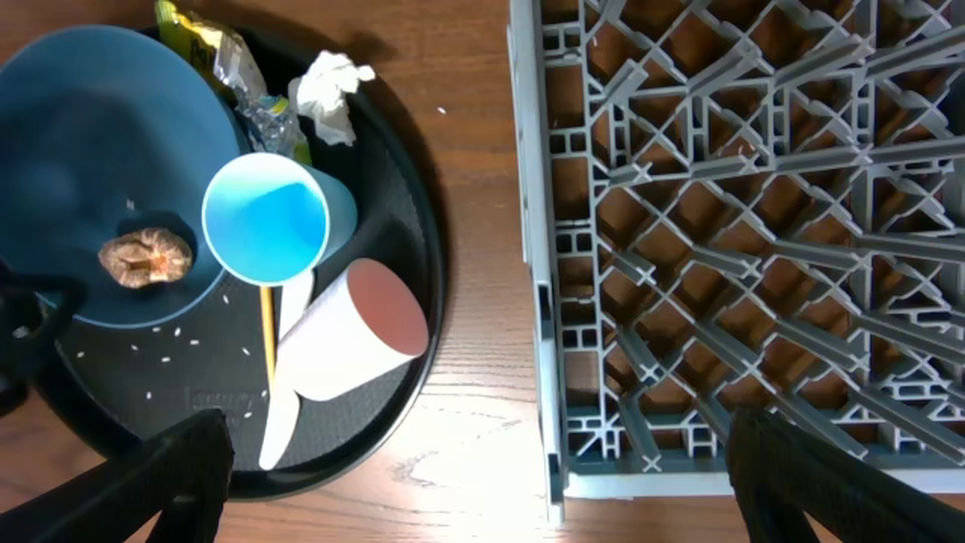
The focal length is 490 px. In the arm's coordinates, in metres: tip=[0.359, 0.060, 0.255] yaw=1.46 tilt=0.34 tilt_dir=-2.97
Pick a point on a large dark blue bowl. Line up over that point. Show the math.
Large dark blue bowl: pixel (118, 136)
Spot straight below the gripper: (516, 279)
Error right in the image ≈ -0.303 m
Error up in the image ≈ 0.106 m
Image right, in the arm's axes = (cos(yaw), sin(yaw)) = (cos(1.46), sin(1.46)) = (0.111, 0.994)
Image up, in the arm's axes = (-sin(yaw), cos(yaw)) = (-0.994, 0.111)
Move = error right · image right + error up · image up = -0.303 · (0.111, 0.994) + 0.106 · (-0.994, 0.111) = (-0.139, -0.289) m
Target = tip + move = (0.359, 0.060) + (-0.139, -0.289) = (0.220, -0.229) m
Length of the move = √((-0.139)² + (-0.289)²) = 0.321 m
Lined up to begin with (within 0.02 m)? 0.321 ≥ 0.02, so no
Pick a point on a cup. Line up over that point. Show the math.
Cup: pixel (279, 216)
Spot straight below the gripper: (516, 279)
Error right in the image ≈ -0.166 m
Error up in the image ≈ 0.046 m
Image right, in the arm's axes = (cos(yaw), sin(yaw)) = (cos(1.46), sin(1.46)) = (0.111, 0.994)
Image up, in the arm's axes = (-sin(yaw), cos(yaw)) = (-0.994, 0.111)
Move = error right · image right + error up · image up = -0.166 · (0.111, 0.994) + 0.046 · (-0.994, 0.111) = (-0.064, -0.160) m
Target = tip + move = (0.359, 0.060) + (-0.064, -0.160) = (0.295, -0.100) m
Length of the move = √((-0.064)² + (-0.160)²) = 0.172 m
Lined up to begin with (within 0.02 m)? 0.172 ≥ 0.02, so no
